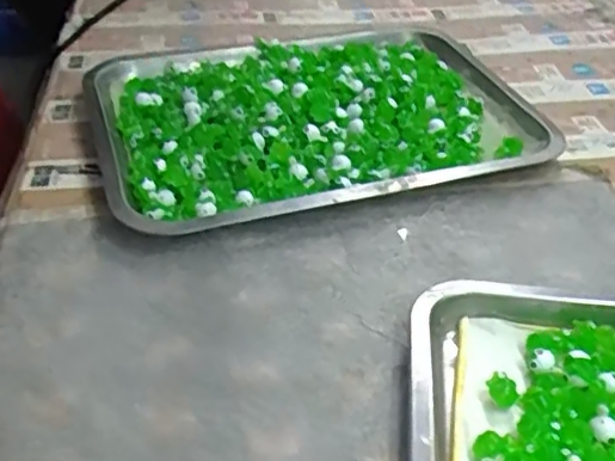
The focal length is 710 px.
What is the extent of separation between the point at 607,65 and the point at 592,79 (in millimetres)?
37

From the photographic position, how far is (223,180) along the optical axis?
0.518 metres

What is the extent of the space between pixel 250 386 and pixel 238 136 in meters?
0.213

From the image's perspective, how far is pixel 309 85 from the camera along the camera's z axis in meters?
0.598

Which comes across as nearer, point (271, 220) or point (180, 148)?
point (271, 220)

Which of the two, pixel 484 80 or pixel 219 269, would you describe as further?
pixel 484 80

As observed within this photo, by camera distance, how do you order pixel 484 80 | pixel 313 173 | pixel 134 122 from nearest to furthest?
1. pixel 313 173
2. pixel 134 122
3. pixel 484 80

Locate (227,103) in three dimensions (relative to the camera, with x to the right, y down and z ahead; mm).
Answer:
(-63, -101, 568)

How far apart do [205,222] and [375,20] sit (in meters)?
0.392

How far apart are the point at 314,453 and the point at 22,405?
15.5cm

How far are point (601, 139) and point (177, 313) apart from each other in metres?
0.382

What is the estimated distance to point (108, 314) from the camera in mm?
425

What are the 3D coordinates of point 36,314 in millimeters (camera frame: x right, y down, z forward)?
(-159, 49, 427)

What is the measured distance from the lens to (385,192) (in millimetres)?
503

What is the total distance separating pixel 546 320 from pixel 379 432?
0.129m

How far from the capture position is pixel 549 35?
2.438ft

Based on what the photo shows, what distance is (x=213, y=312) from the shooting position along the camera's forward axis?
430 millimetres

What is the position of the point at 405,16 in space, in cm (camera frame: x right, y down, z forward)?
(10.9, -23.8, 78.5)

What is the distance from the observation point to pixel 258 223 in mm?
478

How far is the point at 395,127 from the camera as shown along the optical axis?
0.560 meters

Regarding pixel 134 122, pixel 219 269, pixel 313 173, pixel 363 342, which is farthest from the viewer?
pixel 134 122

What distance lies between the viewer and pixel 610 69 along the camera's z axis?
2.258 feet

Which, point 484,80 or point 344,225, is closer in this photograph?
point 344,225
